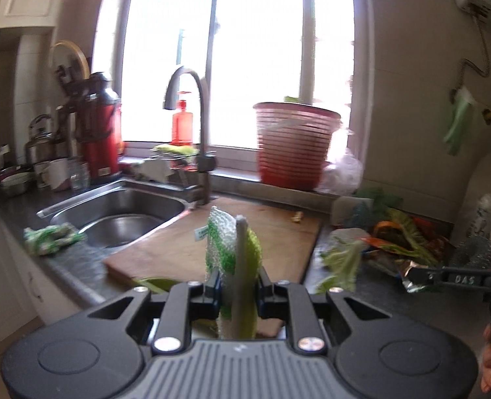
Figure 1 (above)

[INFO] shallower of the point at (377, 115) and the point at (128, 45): the point at (377, 115)
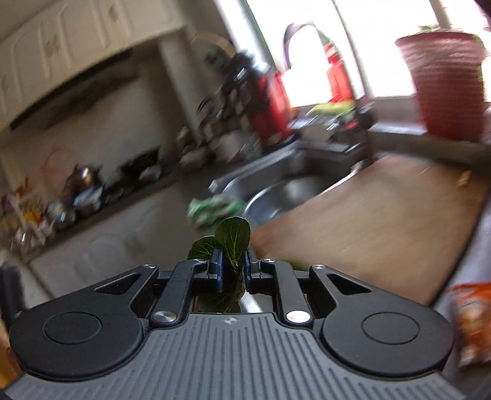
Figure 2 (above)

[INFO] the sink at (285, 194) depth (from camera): 0.707 m
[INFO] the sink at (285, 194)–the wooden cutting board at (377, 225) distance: 0.454 m
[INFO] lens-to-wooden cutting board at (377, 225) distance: 0.256 m
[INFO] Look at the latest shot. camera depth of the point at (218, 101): 1.147 m
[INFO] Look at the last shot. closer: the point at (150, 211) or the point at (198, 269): the point at (198, 269)
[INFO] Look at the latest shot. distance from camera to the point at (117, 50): 0.970 m
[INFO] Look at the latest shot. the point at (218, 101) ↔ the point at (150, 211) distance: 0.681 m
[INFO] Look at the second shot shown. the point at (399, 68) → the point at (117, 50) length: 1.319 m
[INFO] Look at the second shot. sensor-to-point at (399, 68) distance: 0.457 m
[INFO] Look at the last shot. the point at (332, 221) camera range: 0.304 m
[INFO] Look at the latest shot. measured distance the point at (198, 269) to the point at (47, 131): 1.868 m
